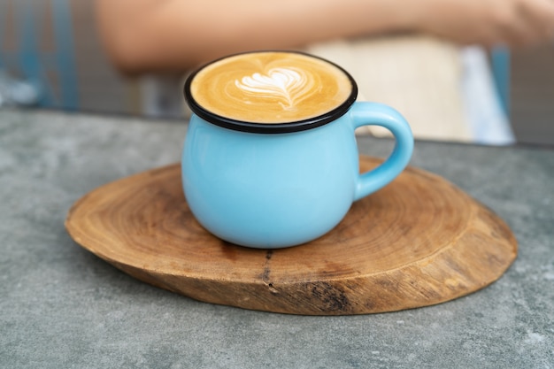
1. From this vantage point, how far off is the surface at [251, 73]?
Roughly 529mm
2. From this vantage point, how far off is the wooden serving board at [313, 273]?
Roughly 510mm
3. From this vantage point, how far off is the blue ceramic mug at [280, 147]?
Roughly 495mm
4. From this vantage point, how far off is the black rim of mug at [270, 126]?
Roughly 487mm
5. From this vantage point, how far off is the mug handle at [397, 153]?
Roughly 543mm
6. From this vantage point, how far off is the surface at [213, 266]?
Roughly 516mm
